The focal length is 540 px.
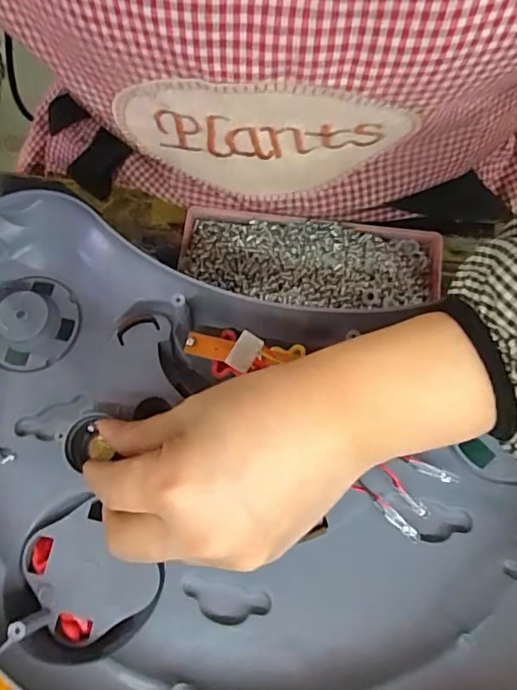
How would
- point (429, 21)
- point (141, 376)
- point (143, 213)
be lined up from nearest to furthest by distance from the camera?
point (429, 21) → point (141, 376) → point (143, 213)

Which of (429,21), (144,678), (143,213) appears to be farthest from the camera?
(143,213)

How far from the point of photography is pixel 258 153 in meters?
0.248

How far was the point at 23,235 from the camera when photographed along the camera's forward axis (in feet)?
0.954

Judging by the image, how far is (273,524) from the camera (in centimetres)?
19.7

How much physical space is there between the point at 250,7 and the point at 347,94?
4.5cm

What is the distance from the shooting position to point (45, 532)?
262mm

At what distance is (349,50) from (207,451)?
14.3 centimetres

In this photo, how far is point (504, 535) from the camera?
0.860ft

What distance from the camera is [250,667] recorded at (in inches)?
9.52

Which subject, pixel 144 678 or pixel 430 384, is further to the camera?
pixel 144 678

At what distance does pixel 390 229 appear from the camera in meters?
0.344

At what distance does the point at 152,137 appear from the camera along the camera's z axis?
0.820 ft

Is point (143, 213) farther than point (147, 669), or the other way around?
point (143, 213)

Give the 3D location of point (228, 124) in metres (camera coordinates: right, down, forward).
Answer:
(-0.013, -0.094, 0.224)

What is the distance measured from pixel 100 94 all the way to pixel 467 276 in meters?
0.169

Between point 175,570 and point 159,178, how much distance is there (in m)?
0.235

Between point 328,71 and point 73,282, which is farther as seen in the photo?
point 73,282

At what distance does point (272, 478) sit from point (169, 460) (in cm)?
3.8

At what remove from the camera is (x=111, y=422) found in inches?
9.65

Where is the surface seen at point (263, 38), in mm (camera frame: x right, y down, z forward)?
(1, -102, 175)

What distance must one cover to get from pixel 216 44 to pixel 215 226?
0.566ft

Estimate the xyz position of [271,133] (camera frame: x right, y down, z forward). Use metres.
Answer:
(0.005, -0.092, 0.231)
